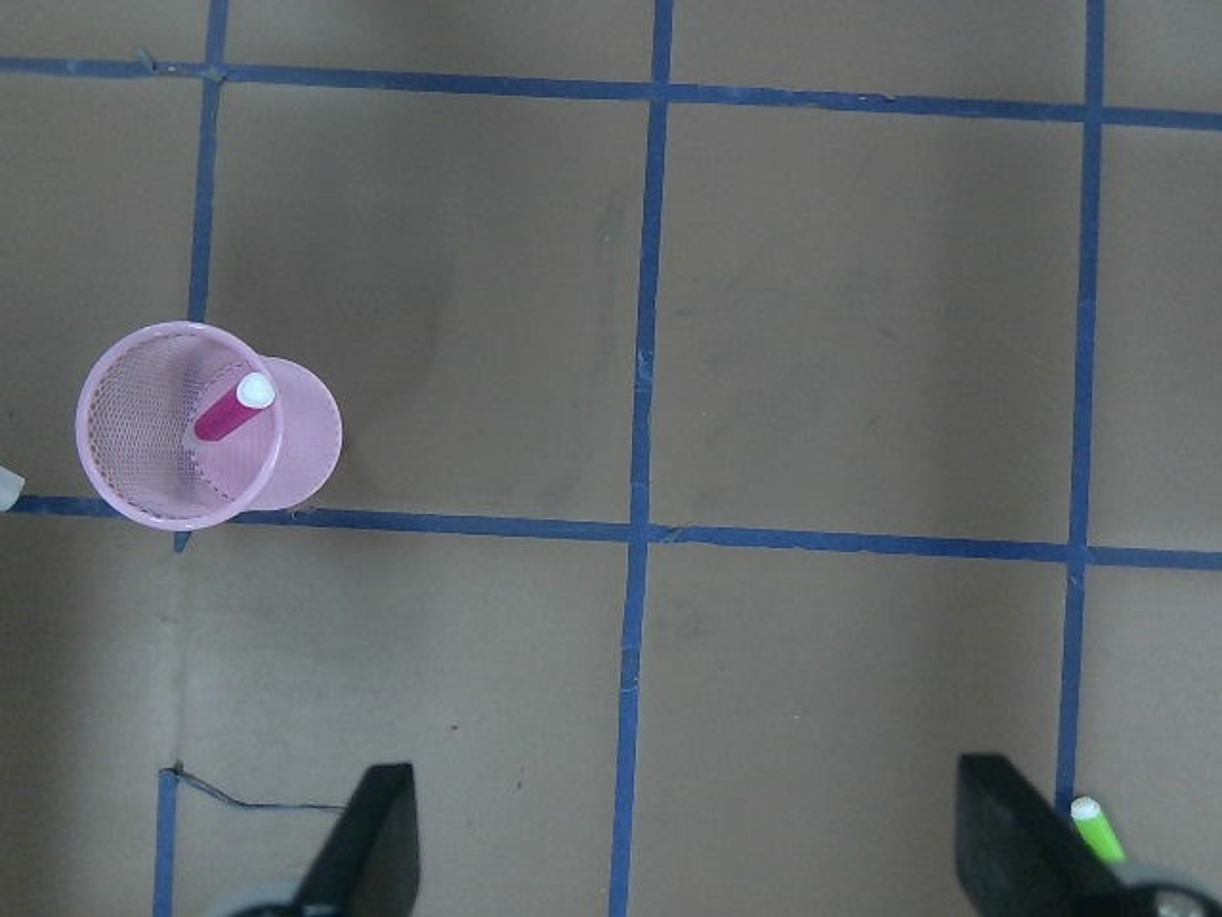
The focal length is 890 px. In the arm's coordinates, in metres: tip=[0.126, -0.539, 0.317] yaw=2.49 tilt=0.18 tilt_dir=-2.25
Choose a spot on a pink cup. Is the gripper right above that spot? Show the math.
Pink cup: at (176, 482)
Going straight down, the gripper lands at: (638, 607)
Error right in the image ~ -0.230 m
Error up in the image ~ 0.072 m
Image right, in the arm's axes = (cos(yaw), sin(yaw)) = (cos(2.49), sin(2.49)) = (-0.795, 0.606)
Image up, in the arm's axes = (-sin(yaw), cos(yaw)) = (-0.606, -0.795)
Move = error right * image right + error up * image up = -0.230 * (-0.795, 0.606) + 0.072 * (-0.606, -0.795) = (0.139, -0.197) m
Target = tip + move = (0.126, -0.539) + (0.139, -0.197) = (0.265, -0.736) m
Length of the move = sqrt(0.139**2 + (-0.197)**2) = 0.241 m
Lined up (within 0.02 m)? 0.241 >= 0.02, so no
